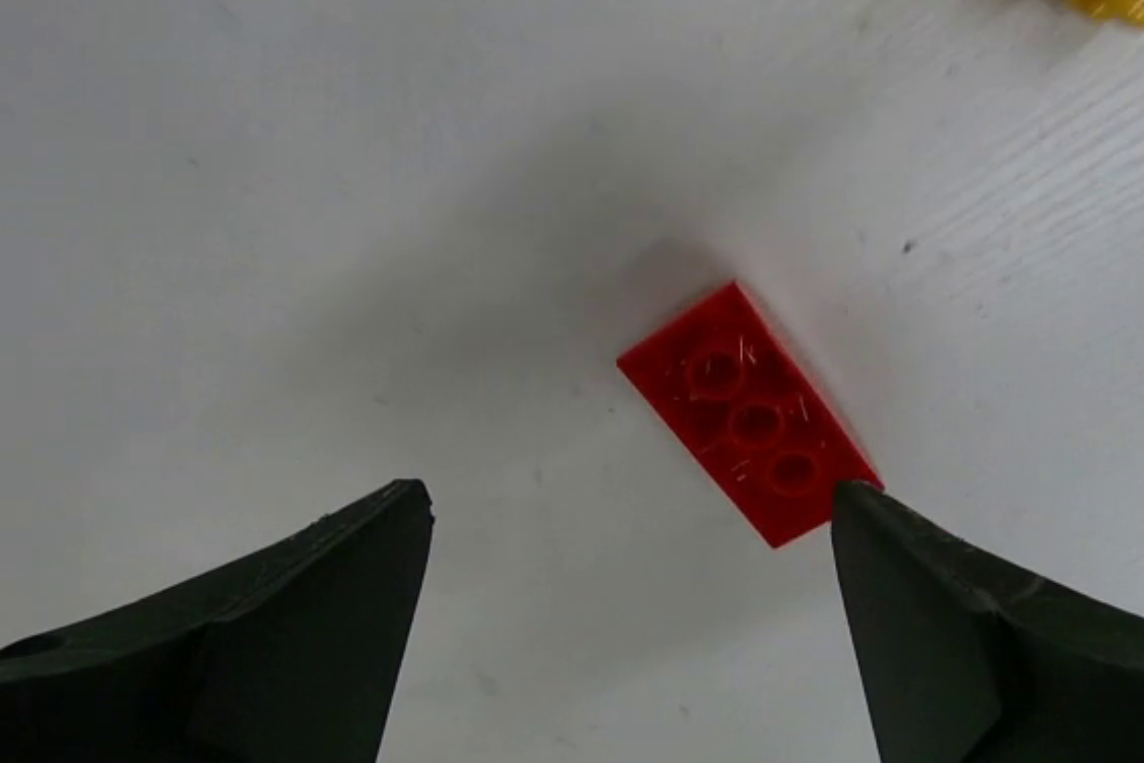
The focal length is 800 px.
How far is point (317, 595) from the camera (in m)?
0.104
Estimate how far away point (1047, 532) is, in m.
0.213
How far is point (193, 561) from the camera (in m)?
0.231
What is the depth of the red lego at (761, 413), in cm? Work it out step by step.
Real size ≈ 3.0 cm
Opposite edges: (698, 461), (806, 381)
Size in the image = sqrt((806 - 698)^2 + (461 - 381)^2) = 134 px
Depth = focal length * real size / size in the image = 800 * 3.0 / 134 = 17.9 cm
